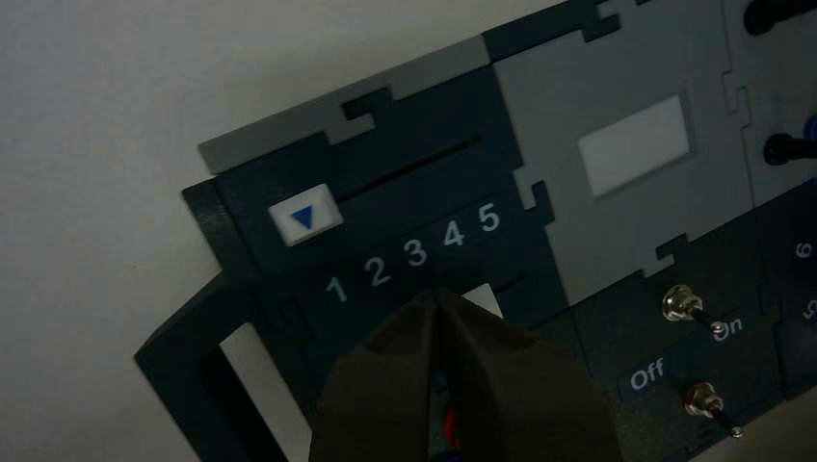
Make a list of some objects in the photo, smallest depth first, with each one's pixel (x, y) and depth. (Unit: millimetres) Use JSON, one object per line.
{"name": "metal toggle switch", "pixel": [680, 303], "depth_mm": 179}
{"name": "metal toggle switch", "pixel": [701, 398], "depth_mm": 192}

